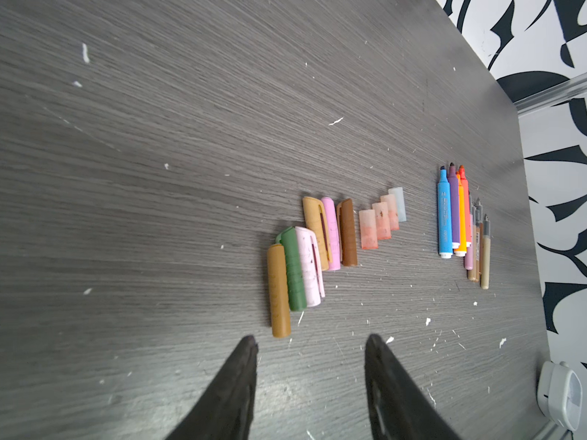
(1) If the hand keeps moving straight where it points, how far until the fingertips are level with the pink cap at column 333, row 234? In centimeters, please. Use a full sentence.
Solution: Measured along the approach axis, the fingertips are short of the pink cap at column 333, row 234 by 11.7 centimeters.
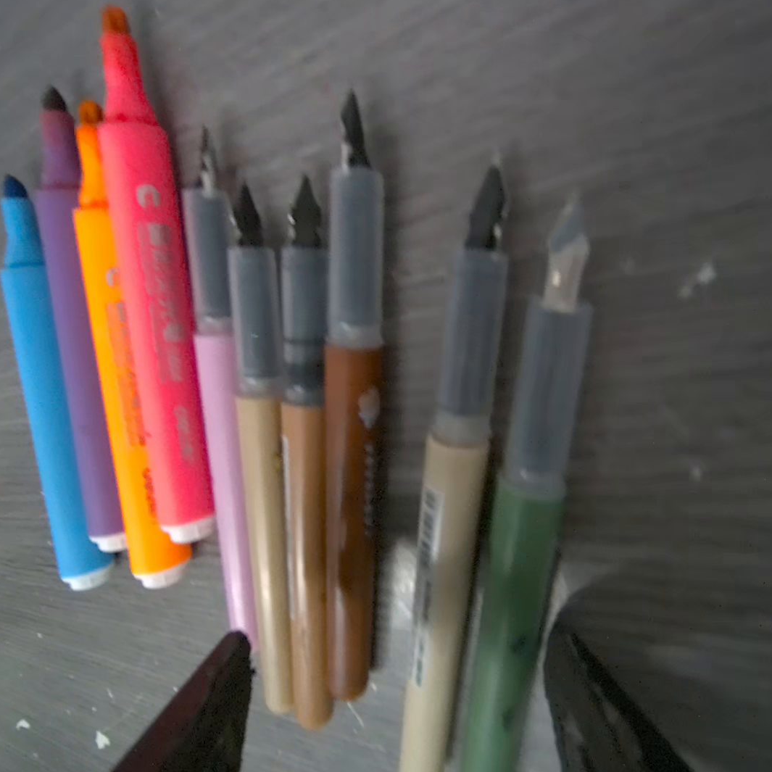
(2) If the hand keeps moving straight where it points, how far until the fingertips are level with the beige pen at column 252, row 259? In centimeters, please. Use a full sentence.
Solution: Measured along the approach axis, the fingertips are short of the beige pen at column 252, row 259 by 4.3 centimeters.
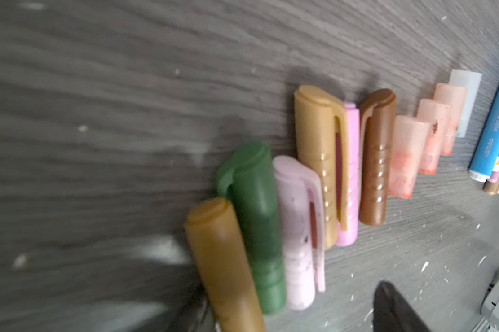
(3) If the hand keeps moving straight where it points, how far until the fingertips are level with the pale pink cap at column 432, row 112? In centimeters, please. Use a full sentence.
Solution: Measured along the approach axis, the fingertips are short of the pale pink cap at column 432, row 112 by 7.7 centimeters.
